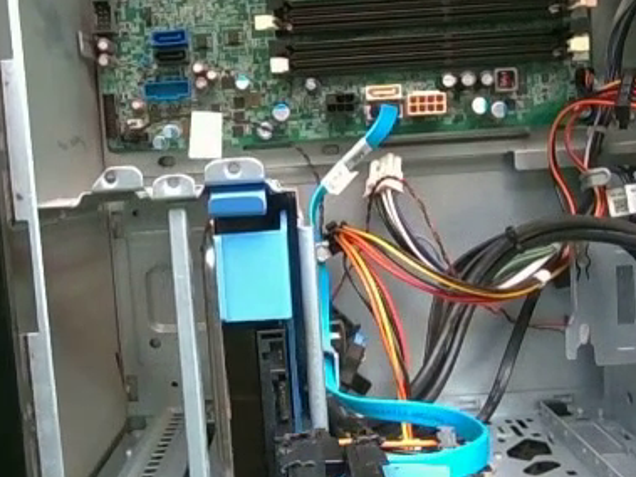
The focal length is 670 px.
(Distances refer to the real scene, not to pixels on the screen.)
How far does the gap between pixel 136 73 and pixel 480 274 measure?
0.637 ft

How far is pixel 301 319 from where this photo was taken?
0.210 meters

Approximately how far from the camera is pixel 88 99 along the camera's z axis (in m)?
0.320

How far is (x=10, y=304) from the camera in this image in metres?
0.181

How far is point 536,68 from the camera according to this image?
0.337 m

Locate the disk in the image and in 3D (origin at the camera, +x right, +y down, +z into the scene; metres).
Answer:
[255, 321], at (-0.019, 0.025, 0.204)

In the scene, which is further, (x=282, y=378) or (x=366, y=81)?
(x=366, y=81)

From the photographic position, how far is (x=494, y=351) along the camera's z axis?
361 mm

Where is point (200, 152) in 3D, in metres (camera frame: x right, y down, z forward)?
(-0.050, -0.036, 0.278)

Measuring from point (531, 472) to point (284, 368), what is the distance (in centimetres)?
15.2

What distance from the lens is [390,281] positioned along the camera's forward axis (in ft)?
1.143

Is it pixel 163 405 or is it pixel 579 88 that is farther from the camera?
pixel 163 405

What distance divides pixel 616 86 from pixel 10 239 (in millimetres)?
267

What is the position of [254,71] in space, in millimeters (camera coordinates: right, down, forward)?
(-32, -84, 331)

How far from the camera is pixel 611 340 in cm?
30.7

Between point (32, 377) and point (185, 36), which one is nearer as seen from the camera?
point (32, 377)

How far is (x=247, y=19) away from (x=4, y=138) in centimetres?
17.7

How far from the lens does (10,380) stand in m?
0.182
